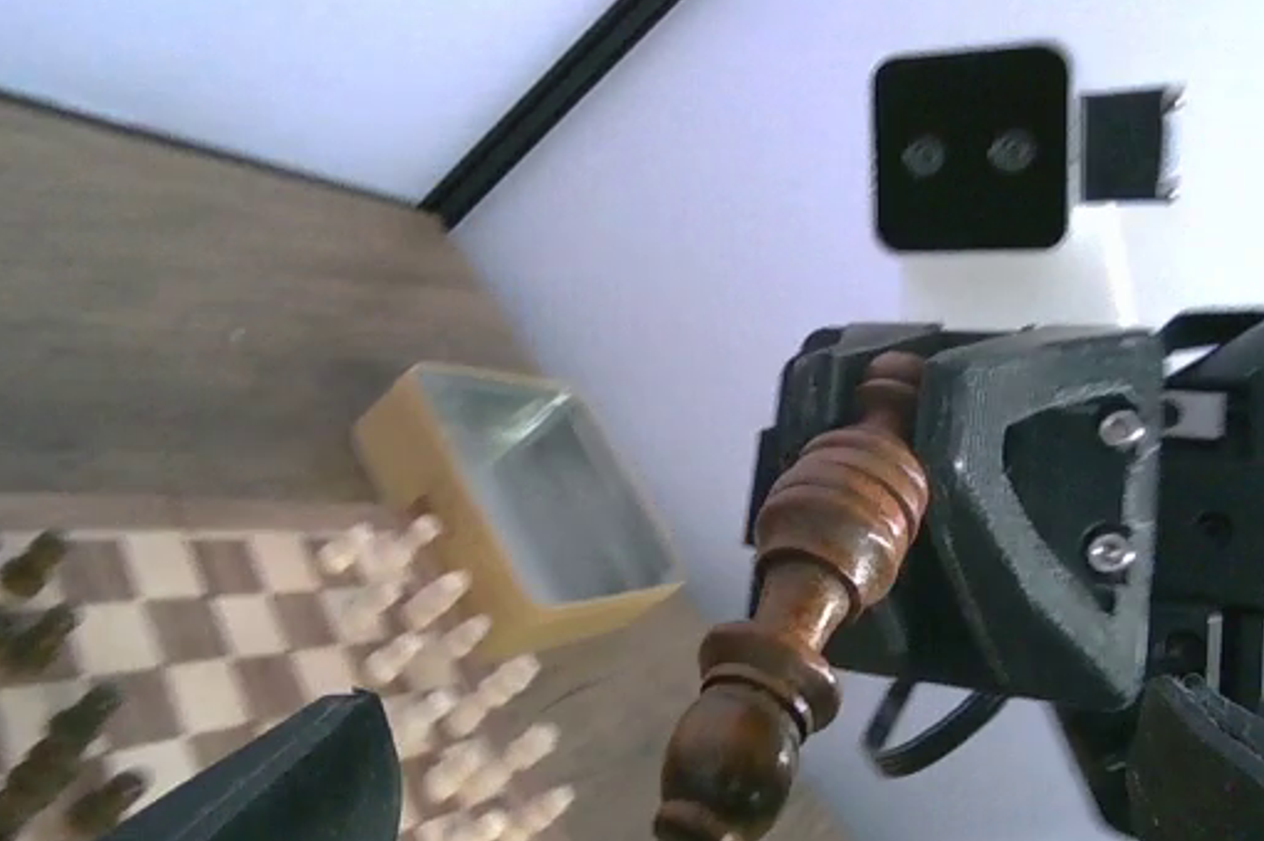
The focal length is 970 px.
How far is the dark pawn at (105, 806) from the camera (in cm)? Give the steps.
Real size ≈ 2.9 cm
Opposite edges: (71, 828), (147, 781)
Apparent size = √((147 − 71)² + (828 − 781)²) = 89 px
Depth = focal length × real size / apparent size = 970 × 2.9 / 89 = 31.6 cm
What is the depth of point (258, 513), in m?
0.47
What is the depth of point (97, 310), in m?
0.51
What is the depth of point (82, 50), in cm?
60.4
